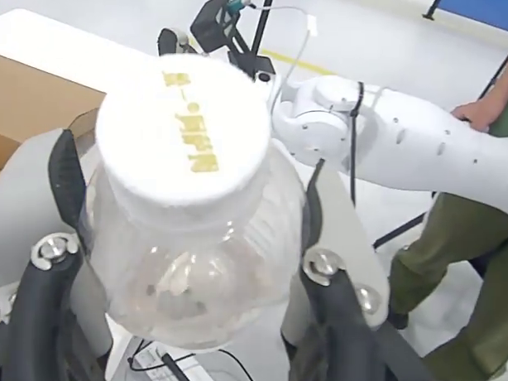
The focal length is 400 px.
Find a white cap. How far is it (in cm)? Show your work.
Location: (182, 137)
Edge pixels: (98, 142), (268, 142)
Apparent size = 268 - 98 = 170 px
Real size ≈ 3.7 cm
Depth = focal length · real size / apparent size = 400 · 3.7 / 170 = 8.7 cm
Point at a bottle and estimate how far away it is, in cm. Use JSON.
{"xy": [193, 200], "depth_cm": 8.0}
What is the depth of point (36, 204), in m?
0.10
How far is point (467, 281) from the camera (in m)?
1.61
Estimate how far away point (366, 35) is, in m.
3.75
